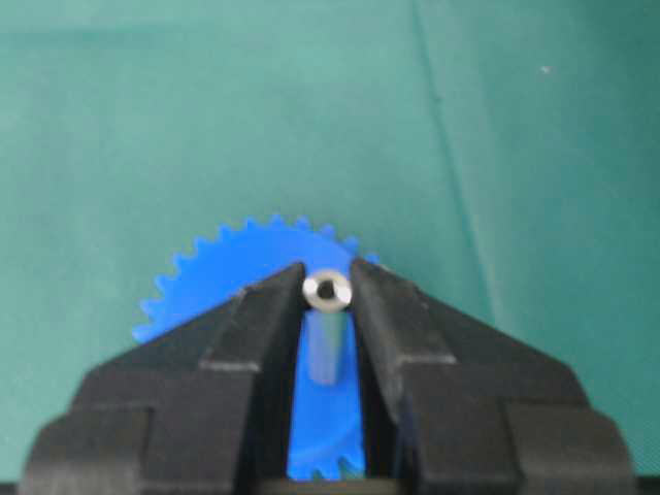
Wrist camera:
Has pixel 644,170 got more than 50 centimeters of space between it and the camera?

No

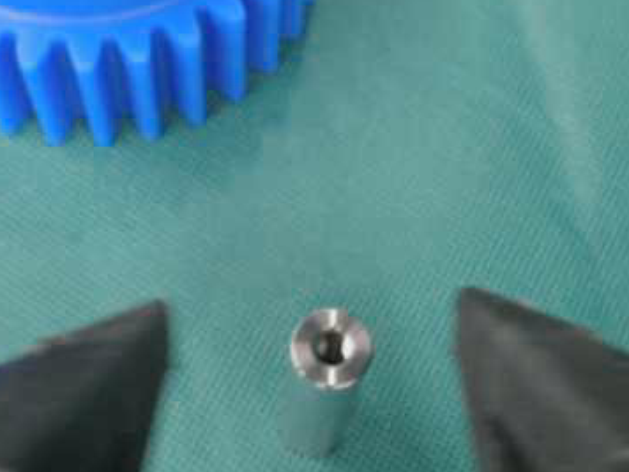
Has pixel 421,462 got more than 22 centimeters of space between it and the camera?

No

